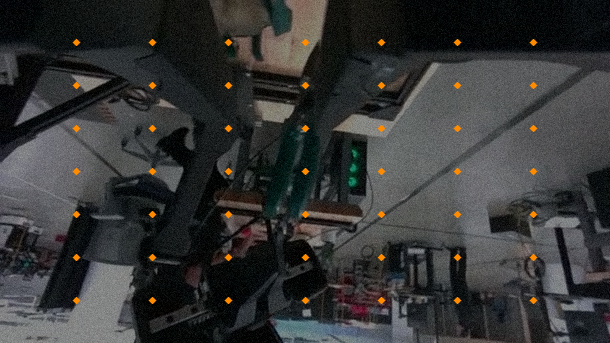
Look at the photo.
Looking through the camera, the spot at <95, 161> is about 3.43m away.
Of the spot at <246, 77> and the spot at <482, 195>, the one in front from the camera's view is the spot at <246, 77>.
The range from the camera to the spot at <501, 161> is 2.70m.
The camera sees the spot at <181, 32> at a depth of 0.07m.
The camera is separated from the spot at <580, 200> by 3.06m.
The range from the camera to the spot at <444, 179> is 3.16m.
